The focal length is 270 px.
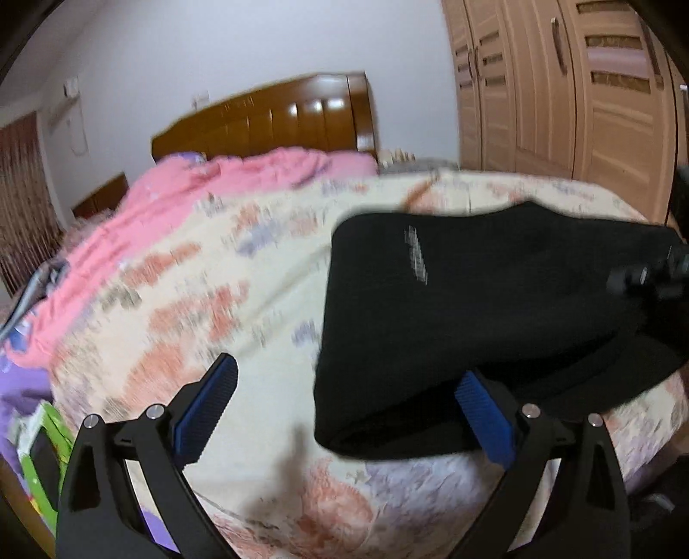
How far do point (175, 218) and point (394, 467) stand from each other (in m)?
0.897

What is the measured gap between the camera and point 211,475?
12.6 cm

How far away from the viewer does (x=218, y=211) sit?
0.537 m

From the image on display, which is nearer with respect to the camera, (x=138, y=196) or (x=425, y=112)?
(x=138, y=196)

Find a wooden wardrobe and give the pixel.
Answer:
(560,86)

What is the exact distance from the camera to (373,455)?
5.01 inches

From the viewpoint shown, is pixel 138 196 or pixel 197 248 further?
pixel 138 196

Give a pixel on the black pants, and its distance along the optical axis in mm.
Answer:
(452, 310), 144 mm

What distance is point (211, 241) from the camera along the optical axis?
438mm

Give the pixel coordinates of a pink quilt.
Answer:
[206, 193]

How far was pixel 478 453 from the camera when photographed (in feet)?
0.392

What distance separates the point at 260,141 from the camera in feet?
5.068

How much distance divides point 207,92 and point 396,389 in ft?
7.516

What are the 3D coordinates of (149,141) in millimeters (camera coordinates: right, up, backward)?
(-1762, 1288, -1667)

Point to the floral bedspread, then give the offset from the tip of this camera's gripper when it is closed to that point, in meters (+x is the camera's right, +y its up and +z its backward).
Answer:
(206, 275), offset (-0.189, 0.046, -0.203)

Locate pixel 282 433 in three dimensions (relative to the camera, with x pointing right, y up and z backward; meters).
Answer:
(-0.040, -0.098, -0.152)

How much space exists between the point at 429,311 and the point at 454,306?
16 millimetres

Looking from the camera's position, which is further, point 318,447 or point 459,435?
point 318,447

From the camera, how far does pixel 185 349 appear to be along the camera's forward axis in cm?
21.7

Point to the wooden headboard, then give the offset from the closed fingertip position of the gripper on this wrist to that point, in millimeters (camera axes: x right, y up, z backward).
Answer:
(275, 115), offset (-450, 1149, -1342)

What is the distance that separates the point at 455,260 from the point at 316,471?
17.5 cm

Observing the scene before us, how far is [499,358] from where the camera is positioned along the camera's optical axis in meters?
0.099
